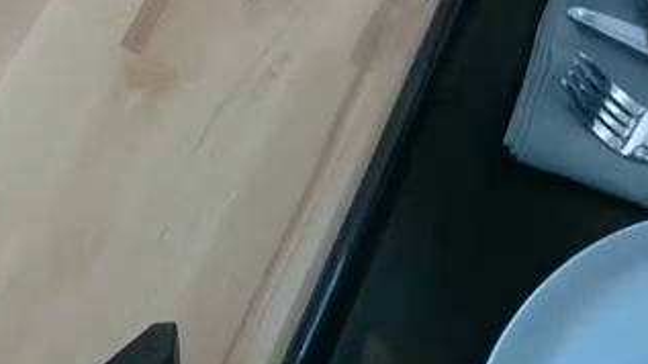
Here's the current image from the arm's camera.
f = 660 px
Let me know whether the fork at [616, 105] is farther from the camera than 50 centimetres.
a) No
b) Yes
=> a
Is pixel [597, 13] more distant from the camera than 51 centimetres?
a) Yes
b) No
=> b
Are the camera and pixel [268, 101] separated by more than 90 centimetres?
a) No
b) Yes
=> a
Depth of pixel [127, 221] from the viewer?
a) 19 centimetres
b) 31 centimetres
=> b
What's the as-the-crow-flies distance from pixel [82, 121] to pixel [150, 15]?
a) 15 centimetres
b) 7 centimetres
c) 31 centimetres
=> b
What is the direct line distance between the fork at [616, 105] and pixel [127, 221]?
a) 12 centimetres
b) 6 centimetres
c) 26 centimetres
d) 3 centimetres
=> c
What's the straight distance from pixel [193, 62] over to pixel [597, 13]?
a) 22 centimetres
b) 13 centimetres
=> a
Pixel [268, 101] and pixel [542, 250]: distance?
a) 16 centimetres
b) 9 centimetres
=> a
